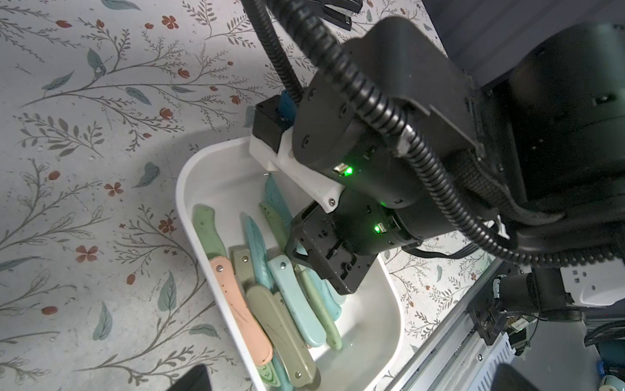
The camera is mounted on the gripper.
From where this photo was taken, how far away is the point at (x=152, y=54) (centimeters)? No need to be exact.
Depth: 34 centimeters.
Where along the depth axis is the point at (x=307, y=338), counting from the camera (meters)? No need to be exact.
Estimated at 0.28 meters.
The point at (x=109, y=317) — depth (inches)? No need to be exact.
Roughly 10 inches.
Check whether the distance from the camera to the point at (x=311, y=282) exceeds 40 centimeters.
No.
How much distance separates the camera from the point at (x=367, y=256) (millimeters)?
Roughly 230 millimeters.
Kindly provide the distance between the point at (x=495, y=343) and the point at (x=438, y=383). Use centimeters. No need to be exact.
My estimate is 15 centimeters.
